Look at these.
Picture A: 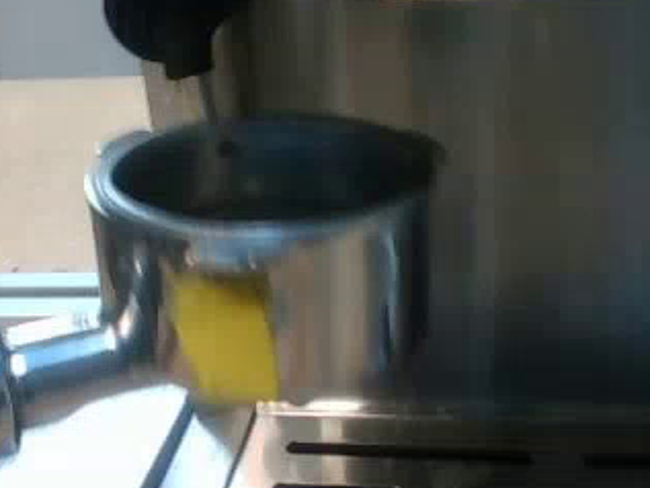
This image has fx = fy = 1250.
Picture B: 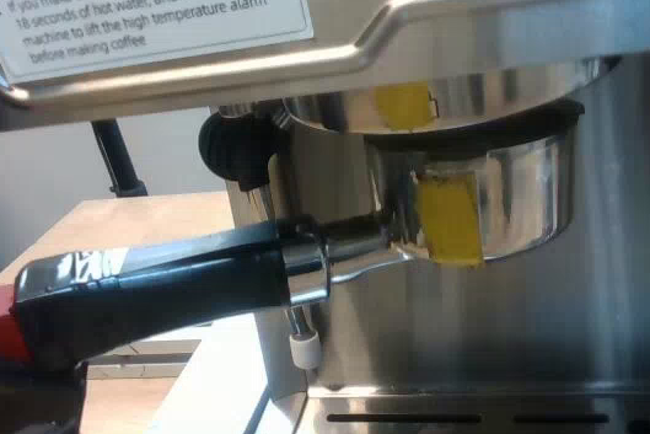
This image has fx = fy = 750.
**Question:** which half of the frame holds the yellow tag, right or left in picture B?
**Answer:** right

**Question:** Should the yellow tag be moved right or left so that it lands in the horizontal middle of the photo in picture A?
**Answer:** right

